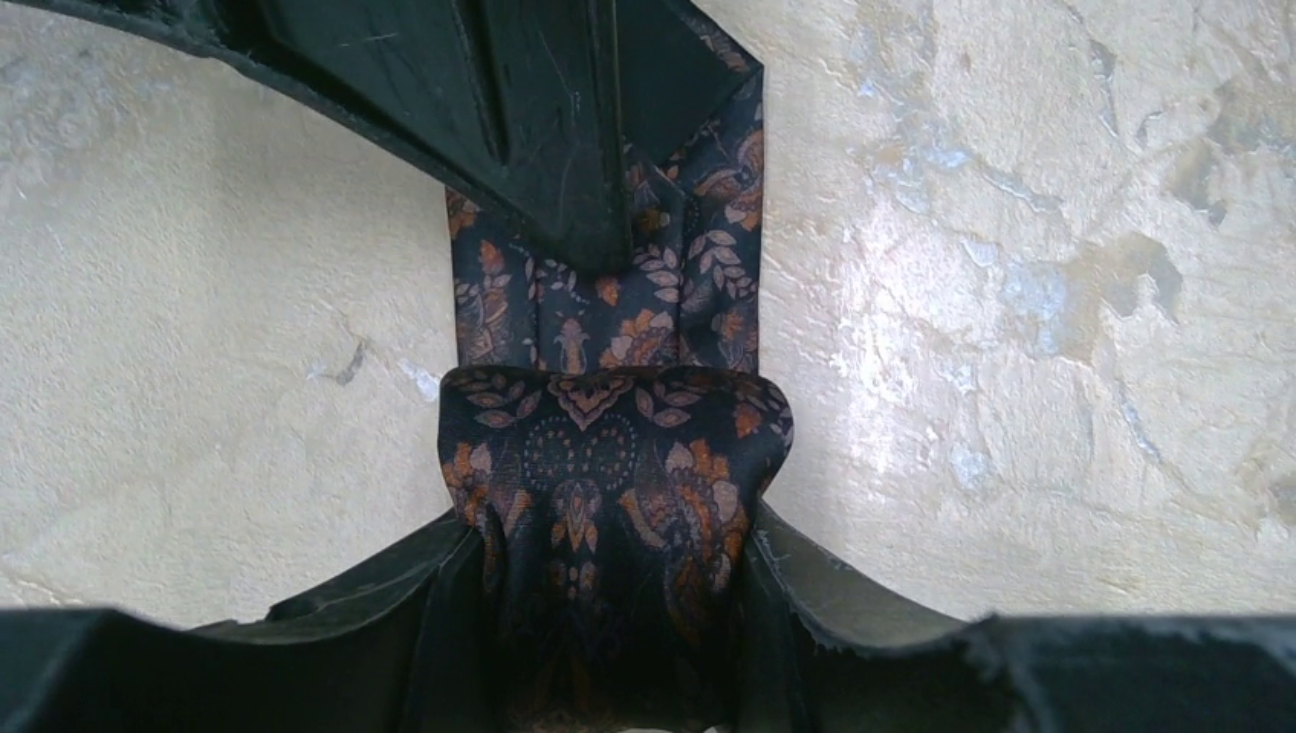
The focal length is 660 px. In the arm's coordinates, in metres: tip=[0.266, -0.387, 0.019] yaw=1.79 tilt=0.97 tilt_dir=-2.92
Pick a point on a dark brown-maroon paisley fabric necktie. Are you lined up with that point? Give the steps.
Dark brown-maroon paisley fabric necktie: at (613, 446)
Where the gripper would land if lowered vertically: (623, 477)
Gap right in the picture ≈ 0.000 m
Gap up in the picture ≈ 0.006 m
Picture right, in the arm's axes = (cos(yaw), sin(yaw)) = (cos(1.79), sin(1.79)) = (-0.217, 0.976)
Picture up, in the arm's axes = (-sin(yaw), cos(yaw)) = (-0.976, -0.217)
Move = gap right × picture right + gap up × picture up = 0.000 × (-0.217, 0.976) + 0.006 × (-0.976, -0.217) = (-0.006, -0.001) m
Goal = tip + move = (0.266, -0.387) + (-0.006, -0.001) = (0.260, -0.388) m
Length of the move = √((-0.006)² + (-0.001)²) = 0.006 m
Lined up (within 0.02 m)? 0.006 < 0.02, so yes
